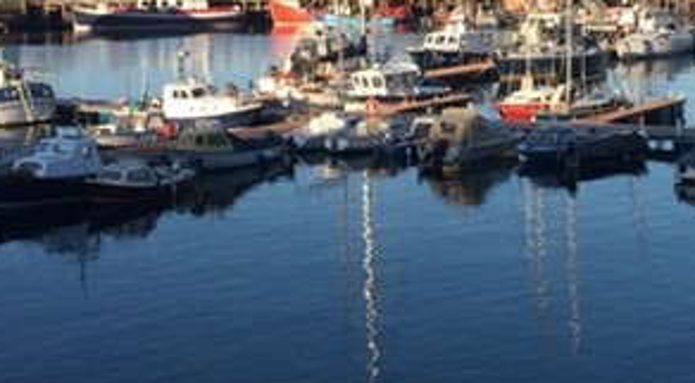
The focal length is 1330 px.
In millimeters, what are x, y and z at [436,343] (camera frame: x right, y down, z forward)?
(2043, 3457, 30559)

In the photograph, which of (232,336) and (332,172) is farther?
(332,172)

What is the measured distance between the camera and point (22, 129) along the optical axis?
6786 cm

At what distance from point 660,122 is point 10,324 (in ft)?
127

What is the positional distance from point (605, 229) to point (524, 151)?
1152 cm

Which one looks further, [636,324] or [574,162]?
[574,162]

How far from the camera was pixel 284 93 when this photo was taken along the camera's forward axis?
70.0 m

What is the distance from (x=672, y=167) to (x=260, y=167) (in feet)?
55.4

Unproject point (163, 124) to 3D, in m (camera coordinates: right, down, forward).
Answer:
(-8.16, -3.02, 61.03)

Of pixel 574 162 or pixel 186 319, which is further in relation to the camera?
pixel 574 162

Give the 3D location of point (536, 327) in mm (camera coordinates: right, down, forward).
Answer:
(4473, 3219, 31505)

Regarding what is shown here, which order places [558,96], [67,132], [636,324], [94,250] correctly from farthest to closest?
1. [558,96]
2. [67,132]
3. [94,250]
4. [636,324]

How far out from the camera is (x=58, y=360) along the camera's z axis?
101 feet

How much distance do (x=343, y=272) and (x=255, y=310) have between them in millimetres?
4358

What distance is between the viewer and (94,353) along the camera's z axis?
31.1m

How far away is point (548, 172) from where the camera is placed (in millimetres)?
53326

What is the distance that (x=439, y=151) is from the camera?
178 ft

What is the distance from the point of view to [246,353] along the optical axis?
30.5 metres

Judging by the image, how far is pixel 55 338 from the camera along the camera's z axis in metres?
32.4

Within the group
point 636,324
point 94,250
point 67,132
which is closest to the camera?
point 636,324

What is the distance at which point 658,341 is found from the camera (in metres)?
29.9

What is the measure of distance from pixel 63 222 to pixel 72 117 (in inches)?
994

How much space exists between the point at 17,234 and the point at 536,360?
2149cm
